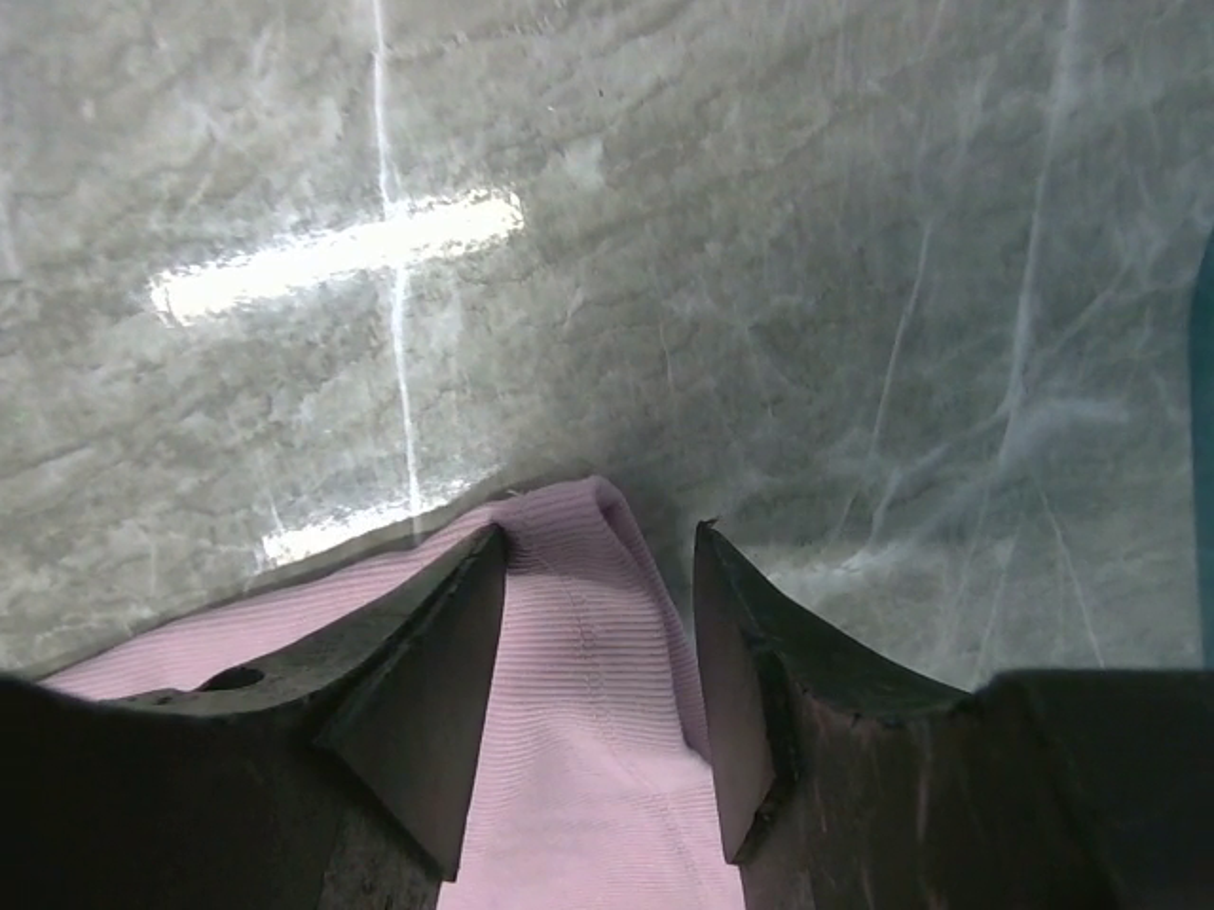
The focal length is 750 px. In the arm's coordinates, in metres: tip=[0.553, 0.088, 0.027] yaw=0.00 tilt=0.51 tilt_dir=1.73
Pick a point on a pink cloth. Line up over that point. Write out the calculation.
Pink cloth: pixel (592, 814)
Going straight down, the gripper lands at: (597, 535)
Offset right in the picture ≈ -0.004 m
Offset up in the picture ≈ -0.084 m
Picture right, in the arm's axes = (cos(yaw), sin(yaw)) = (cos(0.00), sin(0.00)) = (1.000, 0.000)
Picture up, in the arm's axes = (-sin(yaw), cos(yaw)) = (0.000, 1.000)
Move = offset right × picture right + offset up × picture up = -0.004 × (1.000, 0.000) + (-0.084) × (0.000, 1.000) = (-0.004, -0.084) m
Target = tip + move = (0.553, 0.088) + (-0.004, -0.084) = (0.549, 0.004) m
Length of the move = √((-0.004)² + (-0.084)²) = 0.084 m
Already lined up (within 0.02 m)? 0.084 ≥ 0.02, so no
